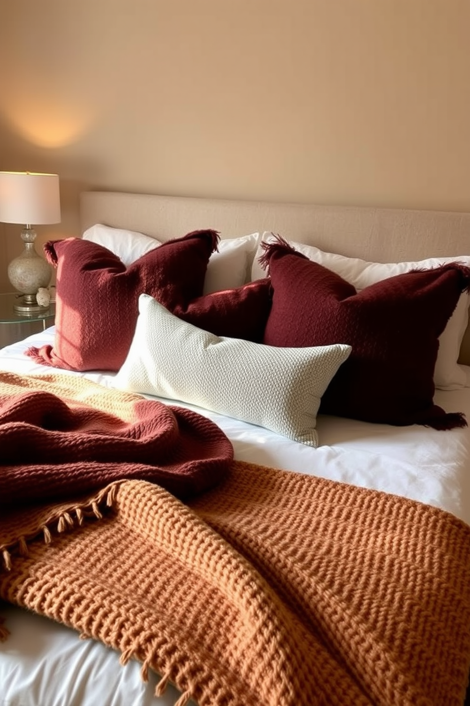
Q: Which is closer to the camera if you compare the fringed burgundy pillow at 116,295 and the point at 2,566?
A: the point at 2,566
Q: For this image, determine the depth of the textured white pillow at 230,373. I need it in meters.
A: 2.35 metres
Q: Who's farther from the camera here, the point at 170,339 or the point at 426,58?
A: the point at 426,58
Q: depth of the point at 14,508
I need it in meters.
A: 1.92 metres
